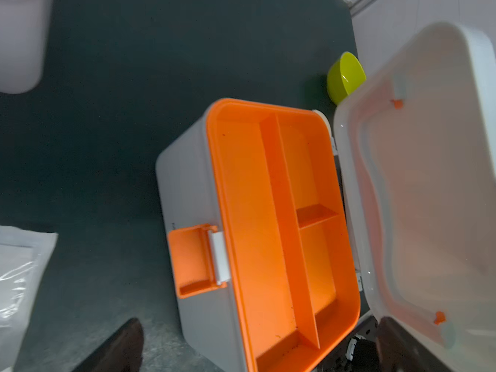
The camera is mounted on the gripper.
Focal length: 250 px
### Which direction, left or right, aligns the end effector with the orange latch?
left

### How far left or right of the fingertips is the orange insert in centimeters? Positive means right.
-0.5

### If the end effector travels 7.9 centimeters straight along where it's pointed, does it stop short of the orange insert?
yep

### I want to know how far the orange latch is from the camera. Measure in centimeters.
17.5

